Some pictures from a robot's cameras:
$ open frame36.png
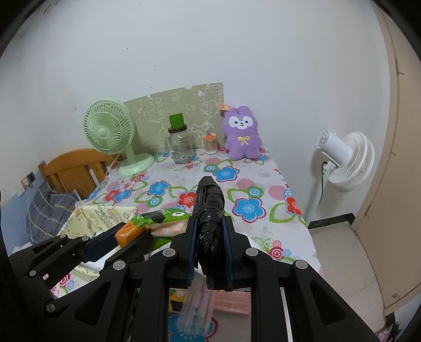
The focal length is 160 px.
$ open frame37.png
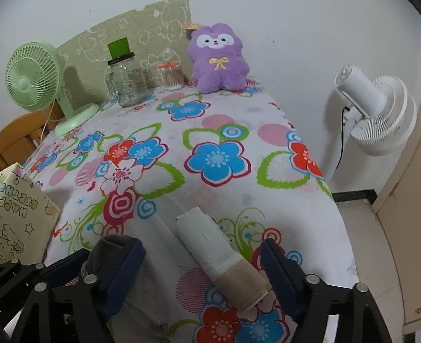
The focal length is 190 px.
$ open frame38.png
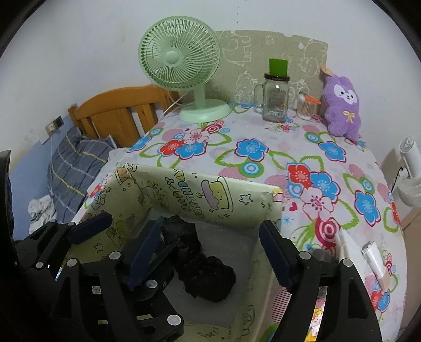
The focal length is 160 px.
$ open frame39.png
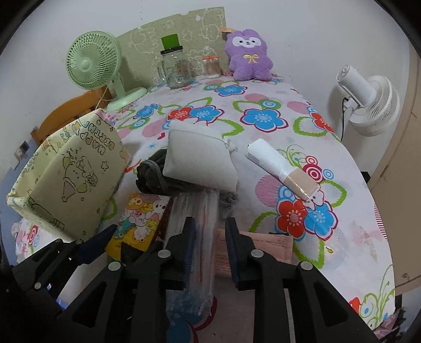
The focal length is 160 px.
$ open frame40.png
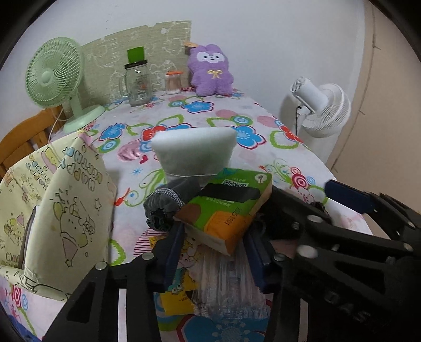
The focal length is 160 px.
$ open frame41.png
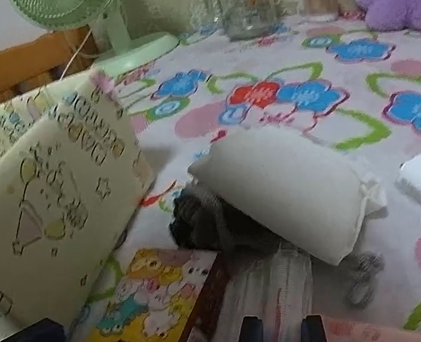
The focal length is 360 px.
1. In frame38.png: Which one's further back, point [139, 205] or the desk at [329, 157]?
The desk at [329, 157].
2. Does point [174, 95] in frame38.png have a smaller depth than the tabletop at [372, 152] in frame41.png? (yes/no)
No.
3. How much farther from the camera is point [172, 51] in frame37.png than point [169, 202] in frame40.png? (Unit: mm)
339 millimetres.
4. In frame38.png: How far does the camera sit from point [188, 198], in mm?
~190 millimetres.
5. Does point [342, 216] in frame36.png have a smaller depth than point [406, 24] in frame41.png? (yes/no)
No.
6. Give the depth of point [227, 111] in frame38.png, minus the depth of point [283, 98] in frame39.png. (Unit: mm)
167 millimetres.
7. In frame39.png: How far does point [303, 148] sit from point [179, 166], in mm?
~166 millimetres.
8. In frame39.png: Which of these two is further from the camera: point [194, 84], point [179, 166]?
Point [194, 84].
